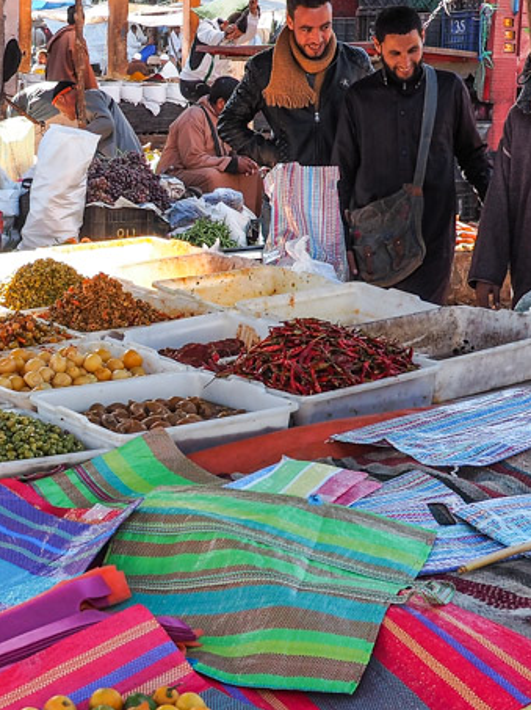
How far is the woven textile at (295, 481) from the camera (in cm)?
246.9
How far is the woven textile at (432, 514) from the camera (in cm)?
235.9
